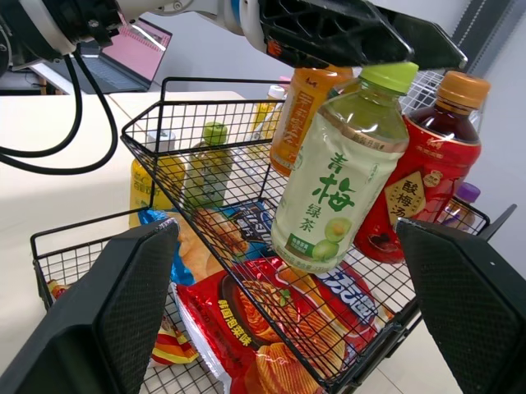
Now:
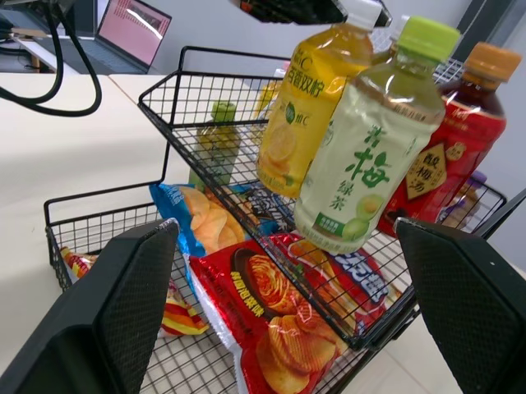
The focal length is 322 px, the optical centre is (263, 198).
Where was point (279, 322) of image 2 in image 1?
[267, 351]
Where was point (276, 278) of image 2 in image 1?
[264, 305]
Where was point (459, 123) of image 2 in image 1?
[434, 151]
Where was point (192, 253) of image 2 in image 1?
[180, 280]
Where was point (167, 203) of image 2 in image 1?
hidden
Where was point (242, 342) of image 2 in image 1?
[230, 371]
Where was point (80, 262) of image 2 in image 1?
hidden
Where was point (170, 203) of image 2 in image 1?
hidden
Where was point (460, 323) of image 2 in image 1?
on the gripper
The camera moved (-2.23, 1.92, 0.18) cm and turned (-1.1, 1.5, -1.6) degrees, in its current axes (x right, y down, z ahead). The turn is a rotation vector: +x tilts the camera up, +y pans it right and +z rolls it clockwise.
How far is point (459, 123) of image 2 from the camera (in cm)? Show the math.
Match in image 1: (434, 151)
Lens distortion: small
Without the rotation = (434, 151) rotated by (1.1, -1.5, 1.6) degrees = (425, 150)
Parallax in x = 425 - 459 = -34 px
Pixels from centre = 425 - 263 = 162 px
Depth = (focal length * move right - pixels from centre * move ahead) / parallax = (322 * (-2.23) - 162 * 0.18) / (-34) = (-718.06 - 29.16) / (-34) = -747.22 / (-34) = 22.0 cm
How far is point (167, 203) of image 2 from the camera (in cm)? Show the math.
Match in image 1: hidden, so can't triangulate
Depth by eye ~ 34.9 cm
